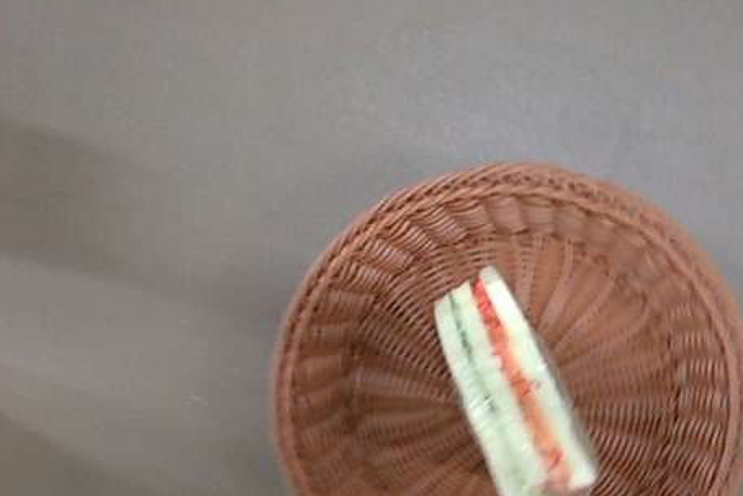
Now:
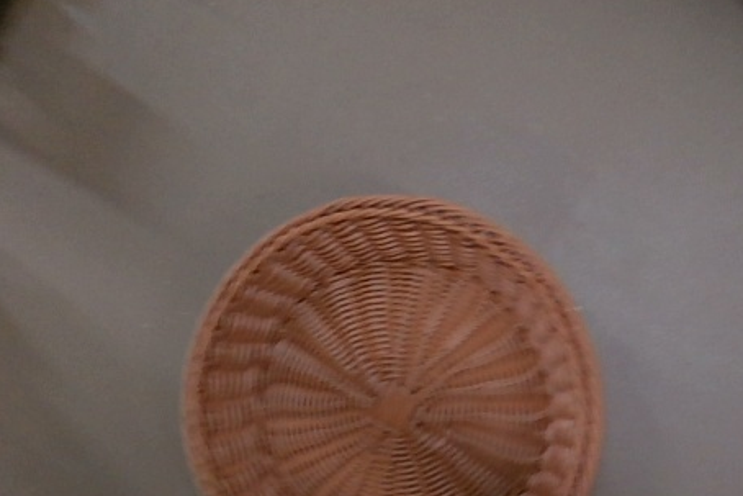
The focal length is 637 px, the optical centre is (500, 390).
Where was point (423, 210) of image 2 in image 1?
[487, 182]
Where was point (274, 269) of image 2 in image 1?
[332, 298]
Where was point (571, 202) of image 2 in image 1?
[633, 112]
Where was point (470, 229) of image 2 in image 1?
[548, 188]
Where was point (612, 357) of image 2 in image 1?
[722, 274]
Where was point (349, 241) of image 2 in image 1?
[404, 240]
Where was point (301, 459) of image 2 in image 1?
[422, 484]
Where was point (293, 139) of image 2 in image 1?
[286, 135]
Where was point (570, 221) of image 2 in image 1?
[637, 136]
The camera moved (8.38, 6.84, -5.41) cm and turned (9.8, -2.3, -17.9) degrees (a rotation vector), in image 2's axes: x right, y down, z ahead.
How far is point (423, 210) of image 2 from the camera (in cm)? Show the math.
In image 1: (487, 182)
Lens distortion: small
With the camera's turn undone = (487, 182) rotated by (-9.8, 2.3, 17.9) degrees = (558, 305)
Parallax in x = 558 - 423 = 135 px
Pixels from centre = 558 - 500 = 58 px
Depth = (focal length × move right - pixels from centre × move ahead) / parallax = (637 × 8.38 - 58 × (-5.41)) / 135 = (5338.06 - (-313.78)) / 135 = 5651.84 / 135 = 41.9 cm
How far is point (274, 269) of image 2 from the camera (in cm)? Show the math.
In image 1: (332, 298)
Lens distortion: small
With the camera's turn undone = (332, 298) rotated by (-9.8, 2.3, 17.9) degrees = (380, 364)
Parallax in x = 380 - 274 = 106 px
Pixels from centre = 380 - 500 = -120 px
Depth = (focal length × move right - pixels from centre × move ahead) / parallax = (637 × 8.38 - (-120) × (-5.41)) / 106 = (5338.06 - 649.2) / 106 = 4688.86 / 106 = 44.2 cm
